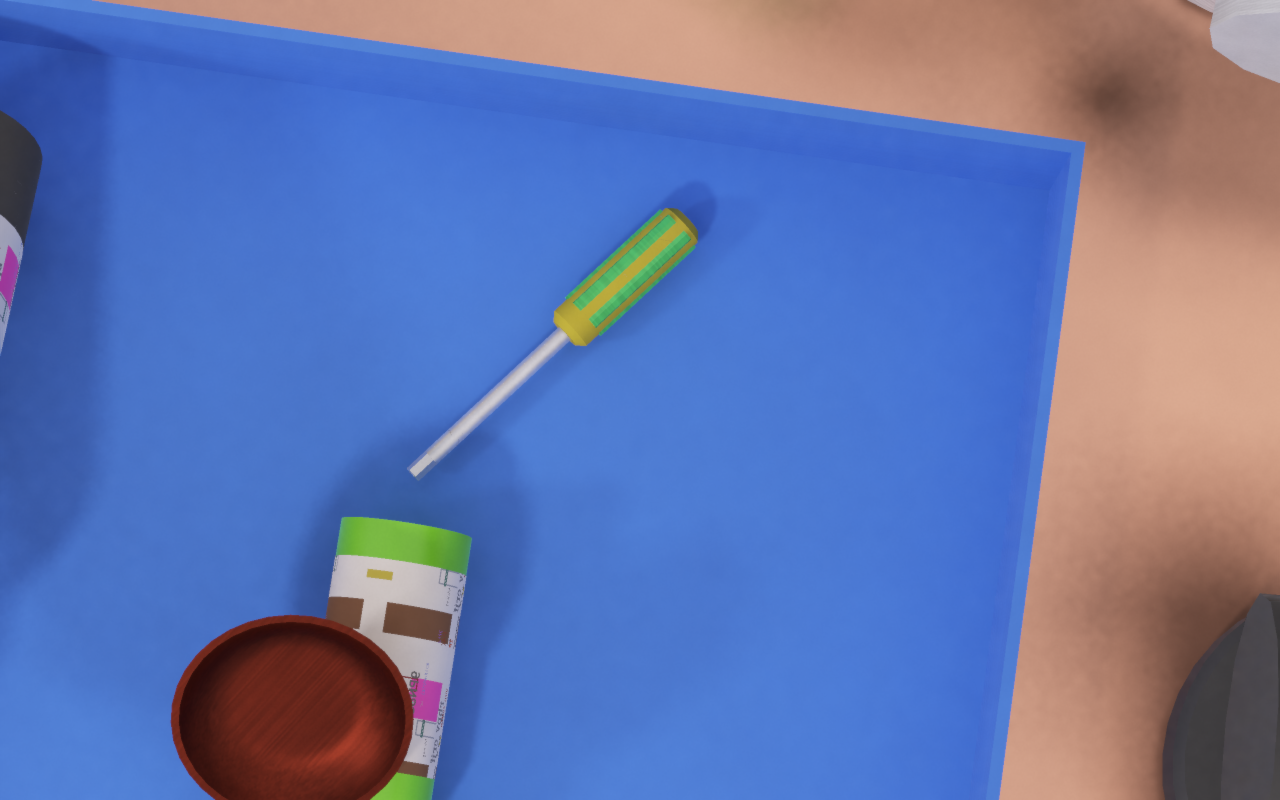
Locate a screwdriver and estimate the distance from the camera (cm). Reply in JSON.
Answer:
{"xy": [584, 314], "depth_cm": 132.9}

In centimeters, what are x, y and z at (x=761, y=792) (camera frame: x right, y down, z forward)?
(4.8, 15.5, 132.2)

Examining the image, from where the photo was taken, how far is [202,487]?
4.395ft

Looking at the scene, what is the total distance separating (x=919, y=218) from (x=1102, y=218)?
0.244 ft

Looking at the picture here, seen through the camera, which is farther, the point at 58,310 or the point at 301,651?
the point at 58,310

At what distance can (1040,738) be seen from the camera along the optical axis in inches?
52.24

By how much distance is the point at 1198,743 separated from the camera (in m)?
1.292

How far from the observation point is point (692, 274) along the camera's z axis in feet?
4.432

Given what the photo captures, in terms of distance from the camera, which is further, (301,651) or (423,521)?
(423,521)

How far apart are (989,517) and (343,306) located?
27.2 centimetres

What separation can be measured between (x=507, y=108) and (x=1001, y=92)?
0.201 meters

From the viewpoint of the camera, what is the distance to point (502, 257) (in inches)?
53.24

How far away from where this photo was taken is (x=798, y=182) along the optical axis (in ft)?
4.449

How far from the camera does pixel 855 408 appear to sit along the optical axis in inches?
52.87

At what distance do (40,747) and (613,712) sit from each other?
0.227 meters

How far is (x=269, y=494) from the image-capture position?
1339mm

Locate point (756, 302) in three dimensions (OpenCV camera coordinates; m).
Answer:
(0.047, -0.039, 1.349)

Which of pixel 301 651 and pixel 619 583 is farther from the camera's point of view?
pixel 619 583
